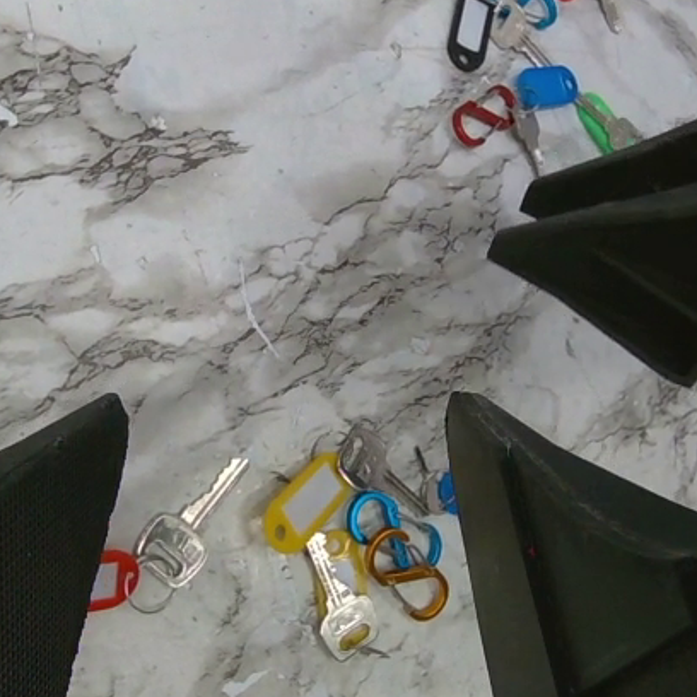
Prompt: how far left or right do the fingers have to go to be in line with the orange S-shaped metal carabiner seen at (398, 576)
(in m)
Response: Right: 0.040 m.

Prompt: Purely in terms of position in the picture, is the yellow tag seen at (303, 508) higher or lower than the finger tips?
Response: Lower.

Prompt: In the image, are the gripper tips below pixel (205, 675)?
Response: No.

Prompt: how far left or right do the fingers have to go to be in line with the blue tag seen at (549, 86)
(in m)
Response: Right: 0.136 m.

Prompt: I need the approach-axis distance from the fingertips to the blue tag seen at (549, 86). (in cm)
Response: 25.2 cm.

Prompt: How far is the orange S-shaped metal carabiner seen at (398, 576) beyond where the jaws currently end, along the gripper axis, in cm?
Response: 1.6 cm.

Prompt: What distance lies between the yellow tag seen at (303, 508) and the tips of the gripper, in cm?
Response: 12.3 cm.

